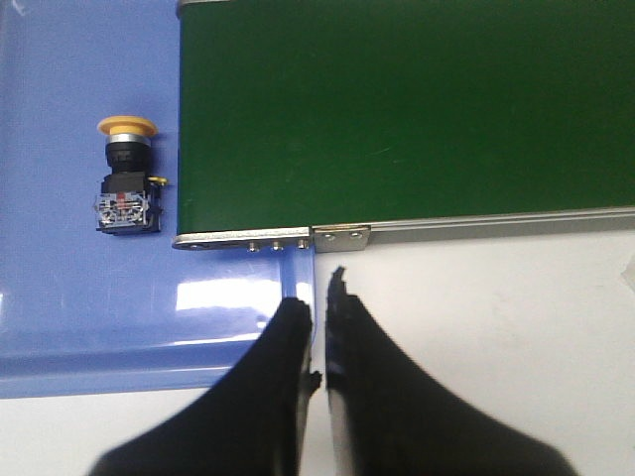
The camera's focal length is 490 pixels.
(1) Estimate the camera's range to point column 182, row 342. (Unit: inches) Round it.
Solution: 13 in
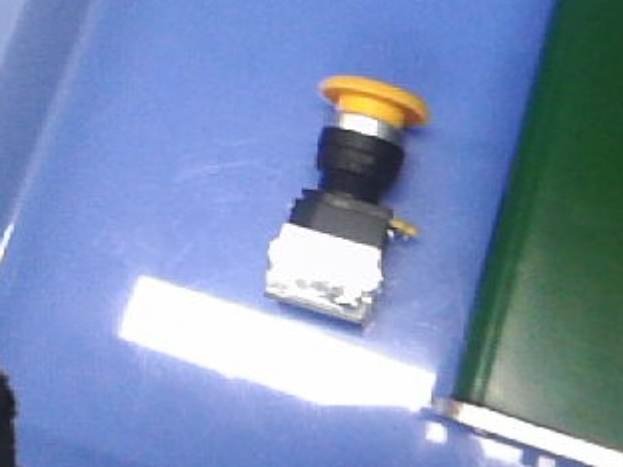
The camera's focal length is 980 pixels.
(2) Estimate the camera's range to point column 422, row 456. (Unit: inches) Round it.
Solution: 13 in
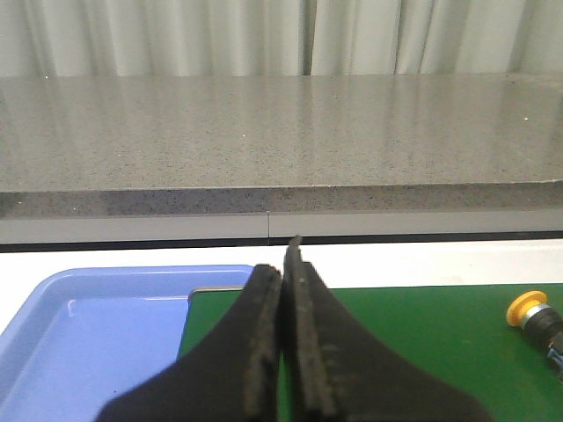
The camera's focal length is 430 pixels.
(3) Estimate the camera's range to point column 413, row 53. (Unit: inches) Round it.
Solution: 43 in
